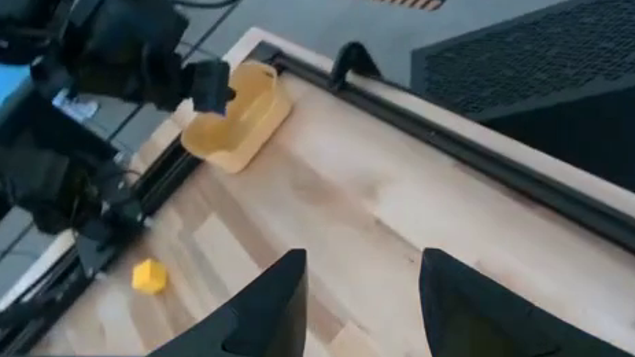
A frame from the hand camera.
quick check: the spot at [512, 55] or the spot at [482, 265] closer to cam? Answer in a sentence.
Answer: The spot at [482, 265] sits closer.
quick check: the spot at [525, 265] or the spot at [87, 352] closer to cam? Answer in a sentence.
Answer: The spot at [525, 265] sits closer.
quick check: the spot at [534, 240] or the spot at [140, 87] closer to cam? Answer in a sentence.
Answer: The spot at [534, 240] sits closer.
